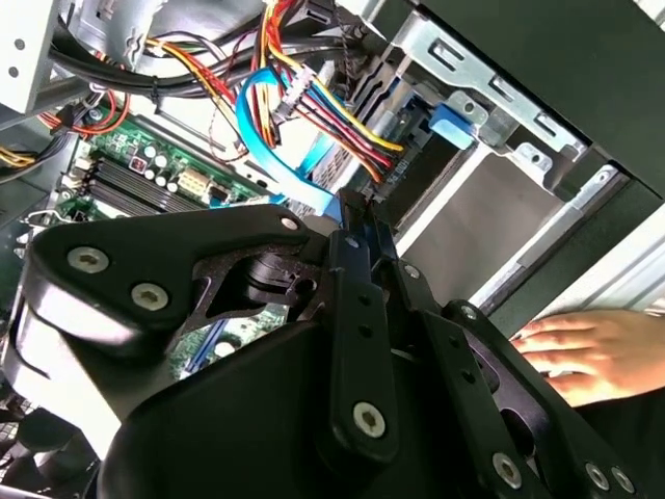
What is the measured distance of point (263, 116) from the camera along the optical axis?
241 millimetres

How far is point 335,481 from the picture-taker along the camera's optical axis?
0.061 m

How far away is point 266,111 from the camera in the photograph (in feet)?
0.778

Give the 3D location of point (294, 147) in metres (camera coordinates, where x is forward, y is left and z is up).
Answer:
(0.315, 0.028, 0.077)

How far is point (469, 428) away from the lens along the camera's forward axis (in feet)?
0.235

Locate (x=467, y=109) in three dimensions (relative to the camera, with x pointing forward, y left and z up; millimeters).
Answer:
(156, -52, 53)

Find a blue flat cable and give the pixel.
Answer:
(246, 125)

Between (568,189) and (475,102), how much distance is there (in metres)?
0.051

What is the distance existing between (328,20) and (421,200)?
109 millimetres

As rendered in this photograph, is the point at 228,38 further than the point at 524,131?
Yes

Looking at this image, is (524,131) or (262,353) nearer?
(262,353)

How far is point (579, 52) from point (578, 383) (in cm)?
35.5

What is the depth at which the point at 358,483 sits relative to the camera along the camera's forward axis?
6.2 cm

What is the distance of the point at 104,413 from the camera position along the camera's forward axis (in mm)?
64

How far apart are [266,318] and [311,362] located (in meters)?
0.320

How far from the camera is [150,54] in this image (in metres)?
0.266

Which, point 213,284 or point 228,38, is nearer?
point 213,284

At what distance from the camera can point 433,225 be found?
0.307m
